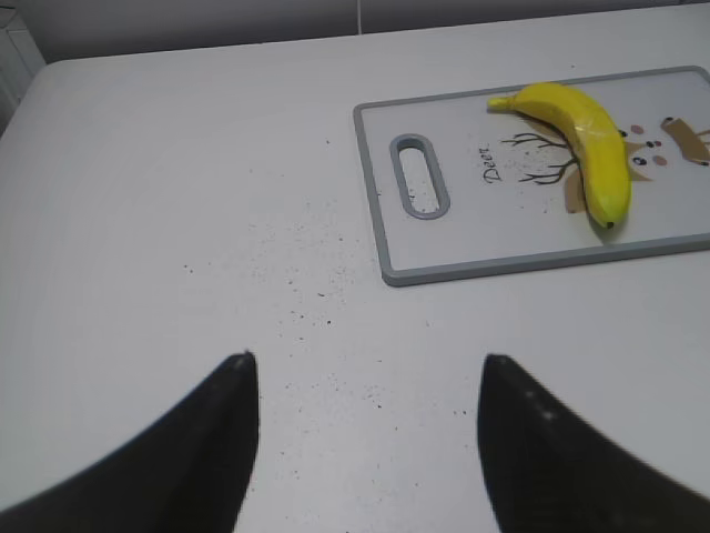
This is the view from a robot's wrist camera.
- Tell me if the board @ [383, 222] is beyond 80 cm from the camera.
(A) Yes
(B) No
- B
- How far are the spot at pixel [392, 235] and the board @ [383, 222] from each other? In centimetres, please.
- 1.7 cm.
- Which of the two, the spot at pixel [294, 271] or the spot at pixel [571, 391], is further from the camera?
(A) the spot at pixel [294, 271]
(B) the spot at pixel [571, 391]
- A
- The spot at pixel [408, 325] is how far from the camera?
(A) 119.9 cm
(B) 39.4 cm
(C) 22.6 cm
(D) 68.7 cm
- B
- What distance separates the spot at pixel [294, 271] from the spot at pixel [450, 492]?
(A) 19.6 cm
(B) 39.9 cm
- A
